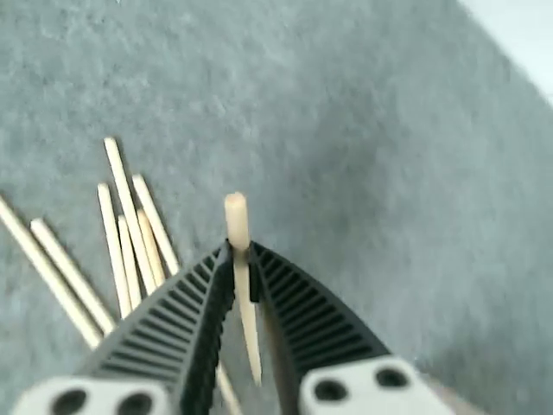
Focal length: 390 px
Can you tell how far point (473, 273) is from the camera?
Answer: About 273mm.
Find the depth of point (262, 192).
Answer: About 235mm.
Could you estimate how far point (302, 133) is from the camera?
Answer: About 235mm.
